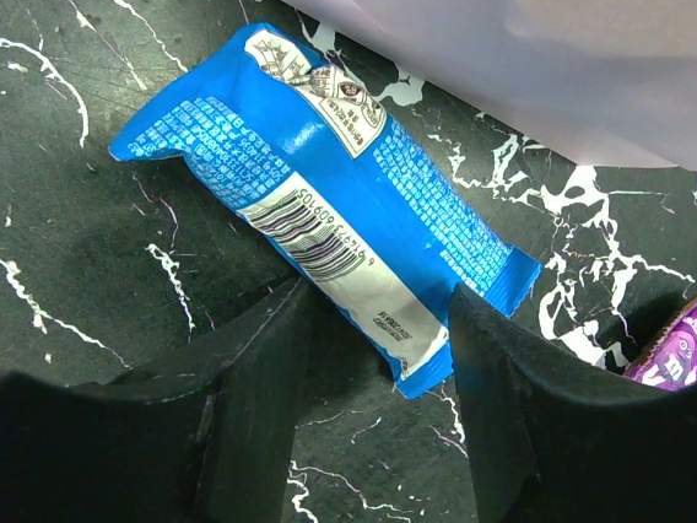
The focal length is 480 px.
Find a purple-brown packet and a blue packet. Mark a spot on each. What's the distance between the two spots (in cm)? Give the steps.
Purple-brown packet: pixel (675, 362), depth ≈ 20.1 cm
Blue packet: pixel (290, 143), depth ≈ 10.7 cm
Difference in the image plane ≈ 16.3 cm
Depth difference = 20.1 - 10.7 = 9.4 cm
Straight-line distance = √(difference in the image plane² + depth difference²) = √(16.3² + 9.4²) = 18.8 cm
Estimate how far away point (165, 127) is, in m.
0.105
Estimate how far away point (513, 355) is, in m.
0.087
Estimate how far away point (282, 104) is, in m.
0.106
